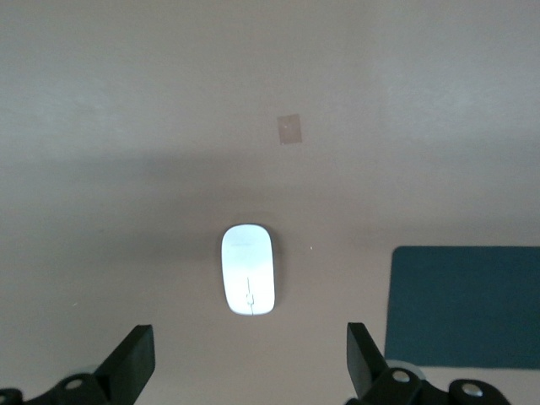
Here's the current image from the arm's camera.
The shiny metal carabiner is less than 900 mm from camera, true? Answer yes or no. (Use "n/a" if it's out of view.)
n/a
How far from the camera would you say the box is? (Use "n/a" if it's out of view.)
n/a
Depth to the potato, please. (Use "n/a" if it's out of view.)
n/a
